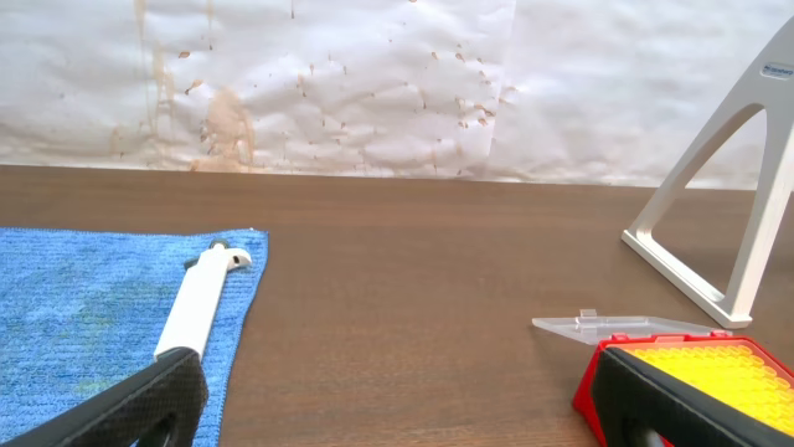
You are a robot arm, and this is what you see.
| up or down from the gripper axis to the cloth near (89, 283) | down |
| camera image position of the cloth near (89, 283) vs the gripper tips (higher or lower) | higher |
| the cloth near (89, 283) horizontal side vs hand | left |
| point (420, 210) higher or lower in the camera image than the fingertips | higher |
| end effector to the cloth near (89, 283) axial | 20.5 cm |
